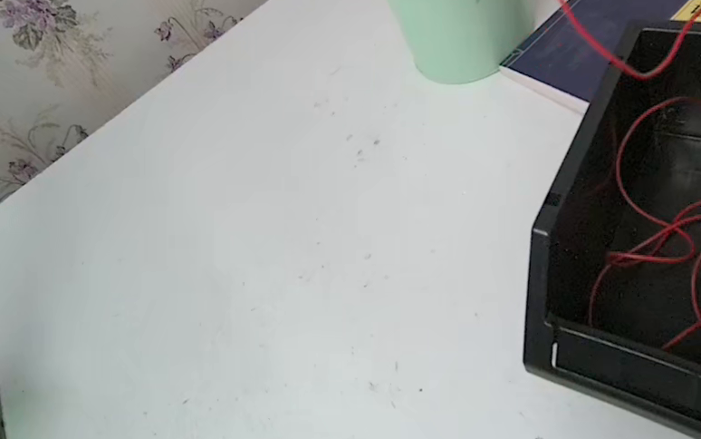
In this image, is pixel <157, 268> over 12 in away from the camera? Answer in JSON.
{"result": true}
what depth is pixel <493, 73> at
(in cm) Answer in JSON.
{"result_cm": 45.4}
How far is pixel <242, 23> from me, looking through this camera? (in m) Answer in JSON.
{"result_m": 0.668}
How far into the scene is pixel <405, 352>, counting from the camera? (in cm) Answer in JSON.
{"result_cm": 35.6}
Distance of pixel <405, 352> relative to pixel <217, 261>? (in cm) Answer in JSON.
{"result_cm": 17.3}
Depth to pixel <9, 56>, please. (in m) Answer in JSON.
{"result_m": 0.640}
